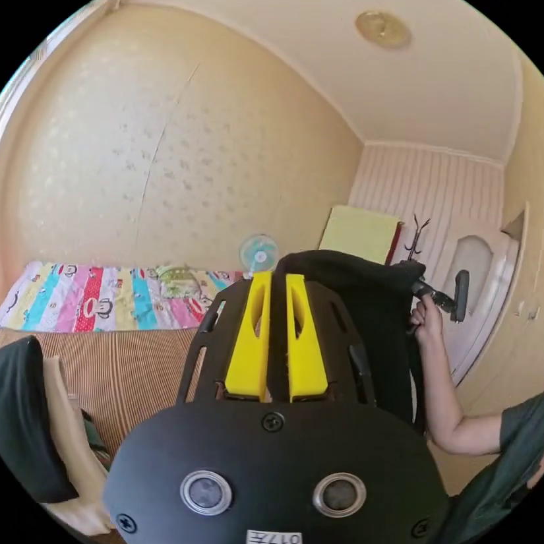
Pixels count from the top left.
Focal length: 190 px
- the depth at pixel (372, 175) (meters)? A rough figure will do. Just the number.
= 2.9
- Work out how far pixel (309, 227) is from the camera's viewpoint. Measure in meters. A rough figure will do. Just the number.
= 2.9
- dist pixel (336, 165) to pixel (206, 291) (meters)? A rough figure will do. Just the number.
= 2.9
